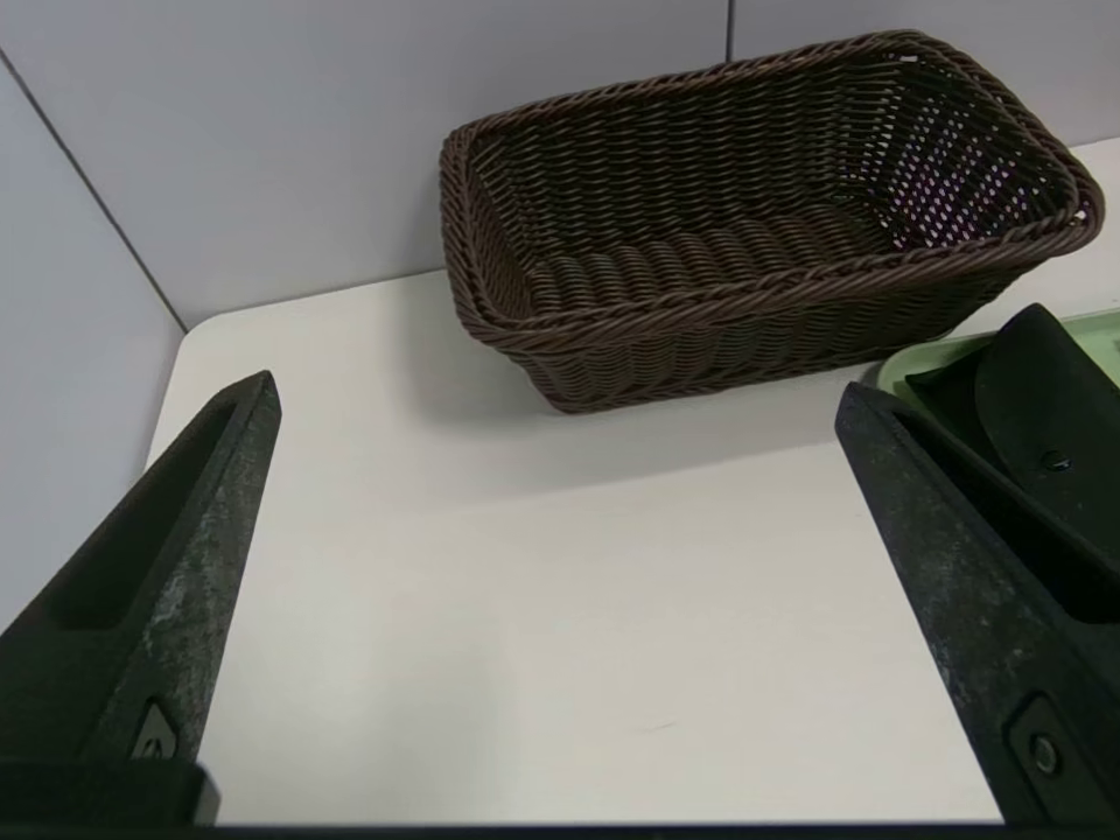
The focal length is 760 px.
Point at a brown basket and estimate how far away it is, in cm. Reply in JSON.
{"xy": [740, 223], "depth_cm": 50.0}
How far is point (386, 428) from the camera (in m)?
0.454
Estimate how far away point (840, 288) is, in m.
0.326
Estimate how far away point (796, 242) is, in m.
0.479
